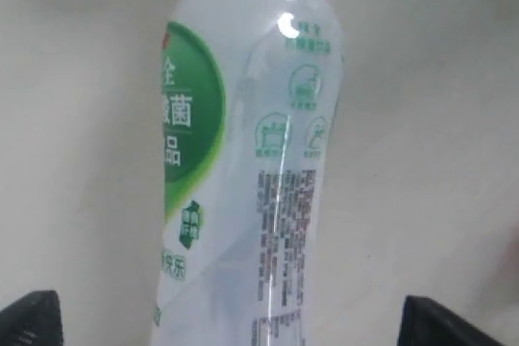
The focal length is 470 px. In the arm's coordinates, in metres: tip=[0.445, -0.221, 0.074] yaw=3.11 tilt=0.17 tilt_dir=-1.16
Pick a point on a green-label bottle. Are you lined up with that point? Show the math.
Green-label bottle: pixel (241, 214)
Where the gripper would land: (243, 282)
Error right in the picture ≈ -0.001 m
Error up in the picture ≈ 0.022 m
Picture right, in the arm's axes = (cos(yaw), sin(yaw)) = (cos(3.11), sin(3.11)) = (-1.000, 0.032)
Picture up, in the arm's axes = (-sin(yaw), cos(yaw)) = (-0.032, -1.000)
Move = error right × picture right + error up × picture up = -0.001 × (-1.000, 0.032) + 0.022 × (-0.032, -1.000) = (0.000, -0.022) m
Goal = tip + move = (0.445, -0.221) + (0.000, -0.022) = (0.445, -0.243) m
Distance to move = √(0.000² + (-0.022)²) = 0.022 m
Lined up (within 0.02 m)? 0.022 ≥ 0.02, so no
